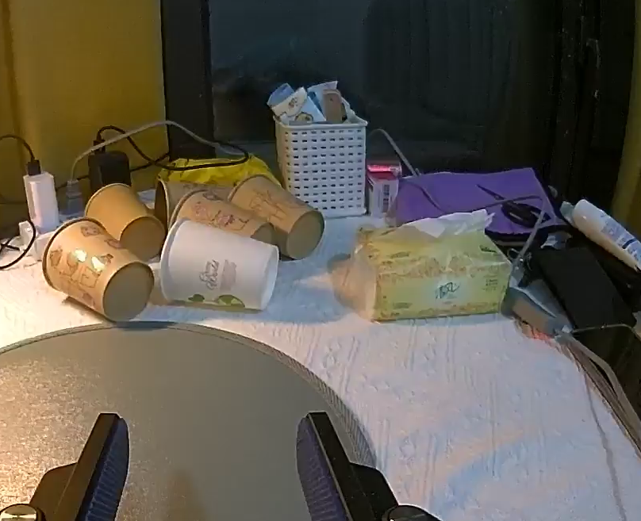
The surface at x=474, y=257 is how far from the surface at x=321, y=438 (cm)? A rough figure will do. approximately 30cm
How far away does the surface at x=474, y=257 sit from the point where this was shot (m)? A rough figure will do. approximately 0.38m
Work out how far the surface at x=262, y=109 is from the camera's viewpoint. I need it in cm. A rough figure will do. approximately 68cm
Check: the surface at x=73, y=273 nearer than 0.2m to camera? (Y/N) N
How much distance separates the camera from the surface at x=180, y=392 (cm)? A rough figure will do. approximately 29cm
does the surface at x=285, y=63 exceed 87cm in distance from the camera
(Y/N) N
